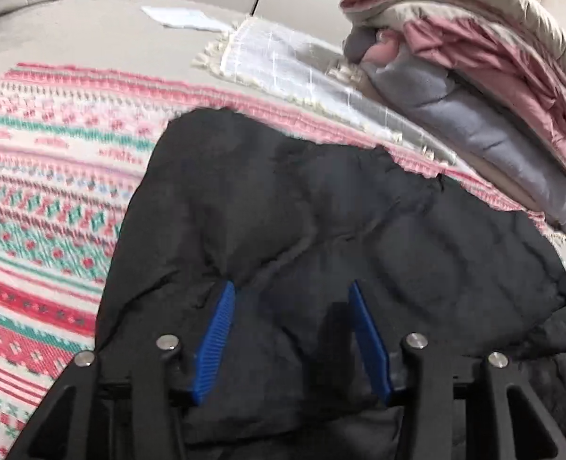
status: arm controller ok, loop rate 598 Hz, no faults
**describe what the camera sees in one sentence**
A two-gripper view of a black fabric item, likely a garment, lying on a red, white and green patterned cloth, with a white fringed cloth and a pile of pink and grey padded fabric behind it.

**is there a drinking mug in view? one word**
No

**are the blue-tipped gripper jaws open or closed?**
Open, spread apart

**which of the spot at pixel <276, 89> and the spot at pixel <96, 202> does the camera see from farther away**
The spot at pixel <276, 89>.

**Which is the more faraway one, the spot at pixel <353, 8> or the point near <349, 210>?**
The spot at pixel <353, 8>.

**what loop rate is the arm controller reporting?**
598 Hz

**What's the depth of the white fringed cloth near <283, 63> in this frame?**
0.486 meters.

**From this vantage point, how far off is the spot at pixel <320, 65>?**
0.593 meters.

